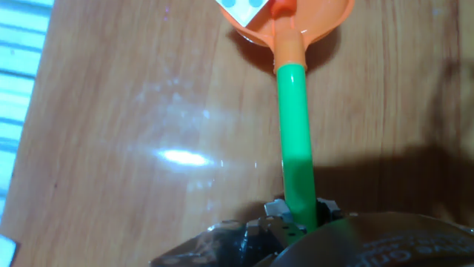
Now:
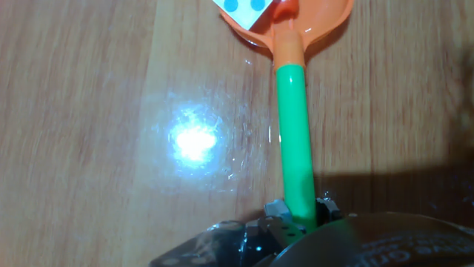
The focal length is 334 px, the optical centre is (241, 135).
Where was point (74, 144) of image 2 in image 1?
[127, 221]
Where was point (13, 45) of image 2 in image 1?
[78, 131]
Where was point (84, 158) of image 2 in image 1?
[135, 234]
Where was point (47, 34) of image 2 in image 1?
[108, 123]
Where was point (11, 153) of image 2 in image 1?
[71, 226]
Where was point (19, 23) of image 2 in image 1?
[84, 111]
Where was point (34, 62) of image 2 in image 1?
[96, 147]
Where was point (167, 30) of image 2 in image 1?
[213, 128]
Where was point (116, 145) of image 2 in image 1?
[163, 225]
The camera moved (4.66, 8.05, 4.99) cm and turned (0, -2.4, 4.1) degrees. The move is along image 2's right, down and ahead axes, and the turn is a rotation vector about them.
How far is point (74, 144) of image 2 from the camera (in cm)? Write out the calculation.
Same point in image 1: (127, 221)
Lens distortion: small
Without the rotation = (127, 221) rotated by (0, 2.4, -4.1) degrees = (149, 227)
Disparity in y = 227 - 144 = 83 px
Pixels from centre = 227 - 135 = 92 px
Depth = (focal length × move down - pixels from centre × move ahead) / disparity = (334 × 8.05 - 92 × 4.99) / 83 = (2688.7 - 459.08) / 83 = 2229.62 / 83 = 26.9 cm
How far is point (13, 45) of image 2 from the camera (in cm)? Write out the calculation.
Same point in image 1: (78, 131)
Lens distortion: small
Without the rotation = (78, 131) rotated by (0, 2.4, -4.1) degrees = (95, 142)
Disparity in y = 142 - 45 = 97 px
Pixels from centre = 142 - 135 = 7 px
Depth = (focal length × move down - pixels from centre × move ahead) / disparity = (334 × 8.05 - 7 × 4.99) / 97 = (2688.7 - 34.93) / 97 = 2653.77 / 97 = 27.4 cm
